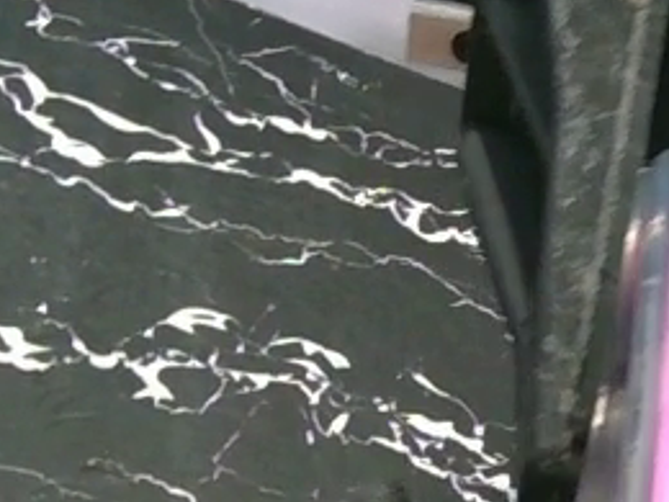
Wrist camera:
Operator: Can you tell if point <55, 220> is more than 71 cm away from the camera?
Robot: nope
Operator: Distance between point <328, 199> and point <582, 323> please
Robot: 45.4 cm
Operator: Camera-to-point <497, 338> range?
Robot: 55.2 cm
Operator: When you look at this picture and think about how far things are from the camera, which would you say is nearer, point <582, 323> or point <91, 60>?
Robot: point <582, 323>
Operator: Guess how far point <328, 199> is from the lens.
Robot: 56.1 cm
Operator: What is the depth value of point <593, 392>?
Robot: 10.8 cm
Operator: Work out how far point <464, 477> is from the camera's viewpoint.
Robot: 48.4 cm
